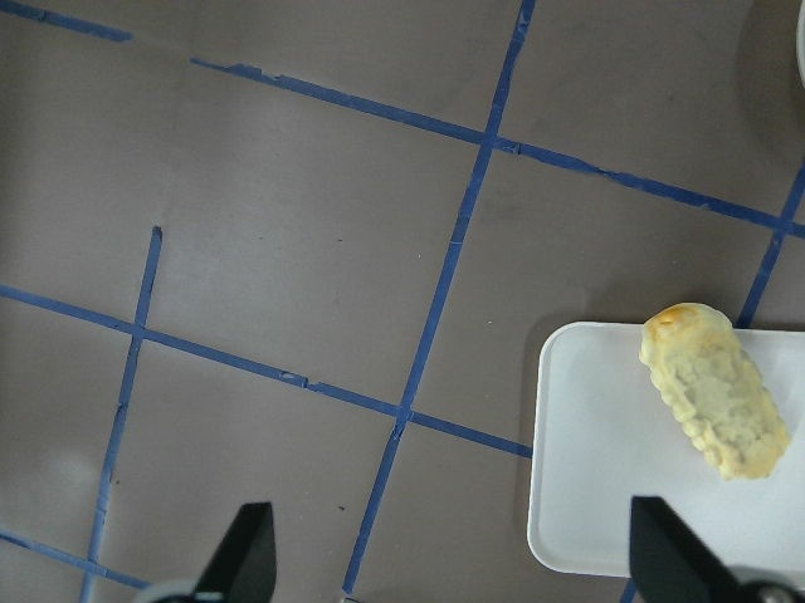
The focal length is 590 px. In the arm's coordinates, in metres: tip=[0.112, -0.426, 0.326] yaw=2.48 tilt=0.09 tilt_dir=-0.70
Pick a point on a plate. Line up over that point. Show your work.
Plate: at (610, 445)
Where the gripper would land: (457, 328)
Gap right in the image ≈ 0.125 m
Gap up in the image ≈ -0.100 m
Image right, in the arm's axes = (cos(yaw), sin(yaw)) = (cos(2.48), sin(2.48)) = (-0.789, 0.614)
Image up, in the arm's axes = (-sin(yaw), cos(yaw)) = (-0.614, -0.789)
Move = gap right * image right + gap up * image up = 0.125 * (-0.789, 0.614) + (-0.100) * (-0.614, -0.789) = (-0.037, 0.156) m
New position = tip + move = (0.112, -0.426) + (-0.037, 0.156) = (0.075, -0.270) m
Distance to move = sqrt((-0.037)^2 + 0.156^2) = 0.160 m
Lined up before moving (within 0.02 m)? 0.160 >= 0.02, so no
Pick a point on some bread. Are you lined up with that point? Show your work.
Bread: at (708, 380)
Where the gripper would land: (457, 328)
Gap right in the image ≈ 0.181 m
Gap up in the image ≈ -0.033 m
Image right, in the arm's axes = (cos(yaw), sin(yaw)) = (cos(2.48), sin(2.48)) = (-0.789, 0.614)
Image up, in the arm's axes = (-sin(yaw), cos(yaw)) = (-0.614, -0.789)
Move = gap right * image right + gap up * image up = 0.181 * (-0.789, 0.614) + (-0.033) * (-0.614, -0.789) = (-0.123, 0.137) m
New position = tip + move = (0.112, -0.426) + (-0.123, 0.137) = (-0.011, -0.289) m
Distance to move = sqrt((-0.123)^2 + 0.137^2) = 0.184 m
Lined up (within 0.02 m)? 0.184 >= 0.02, so no
